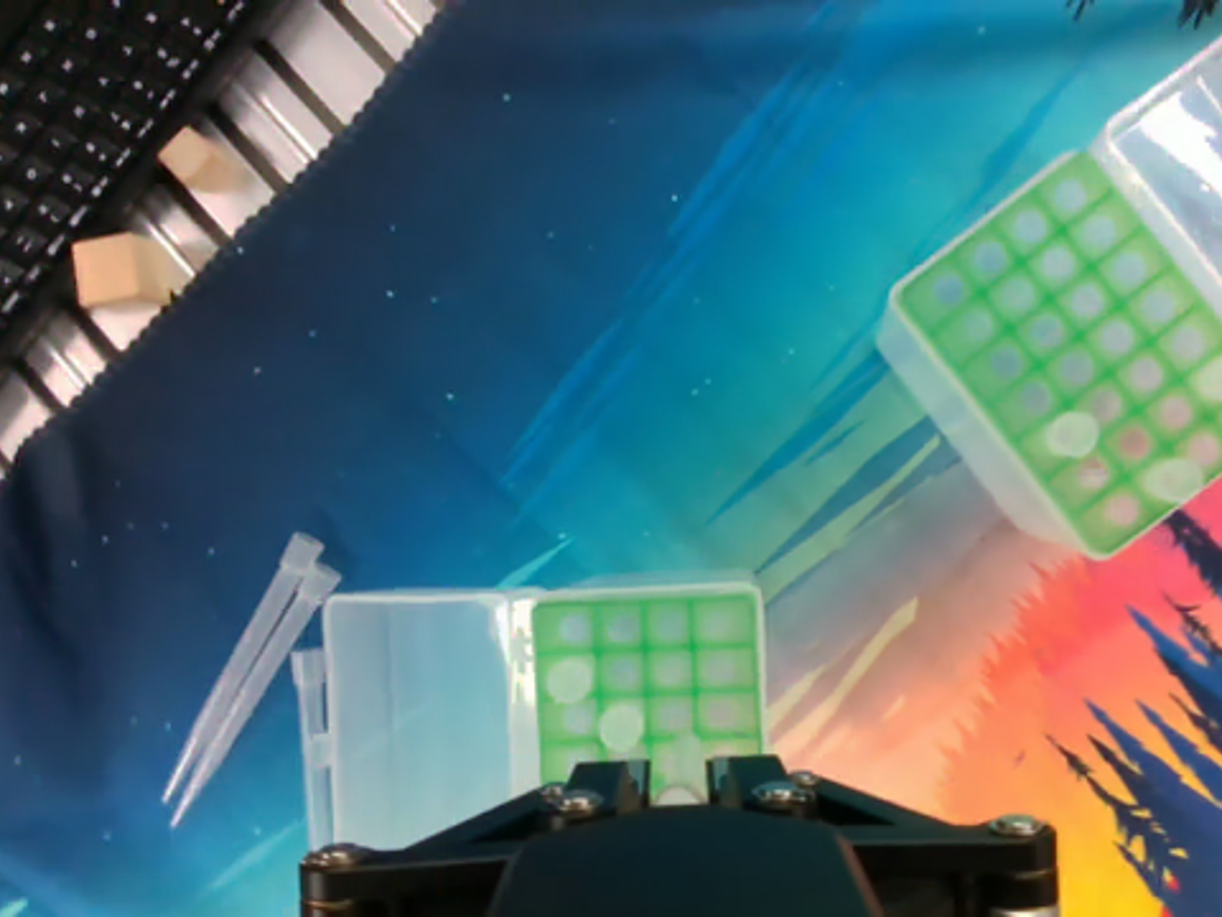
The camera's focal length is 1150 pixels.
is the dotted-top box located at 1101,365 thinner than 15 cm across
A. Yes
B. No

A

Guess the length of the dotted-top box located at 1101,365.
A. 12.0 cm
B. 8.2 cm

A

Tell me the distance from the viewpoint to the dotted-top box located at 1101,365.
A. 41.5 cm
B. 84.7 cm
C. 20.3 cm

A

